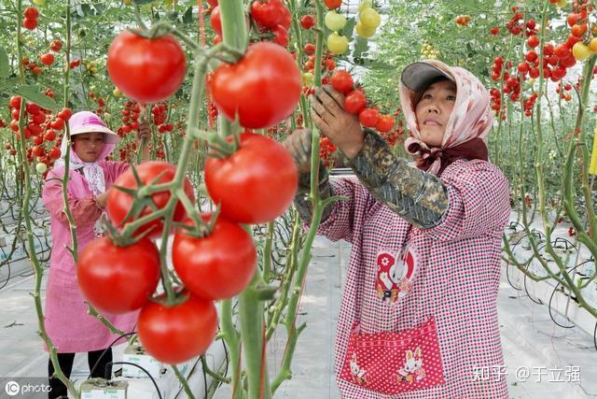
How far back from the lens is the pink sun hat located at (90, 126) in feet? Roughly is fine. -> 11
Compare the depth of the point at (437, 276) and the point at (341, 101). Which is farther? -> point at (437, 276)
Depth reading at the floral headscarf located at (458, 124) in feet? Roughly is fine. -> 7
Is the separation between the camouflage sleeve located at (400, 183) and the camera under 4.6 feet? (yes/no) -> no
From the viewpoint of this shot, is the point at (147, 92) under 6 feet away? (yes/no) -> yes
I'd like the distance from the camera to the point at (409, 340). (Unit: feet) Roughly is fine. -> 7
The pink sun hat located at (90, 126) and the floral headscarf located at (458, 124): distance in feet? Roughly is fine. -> 6
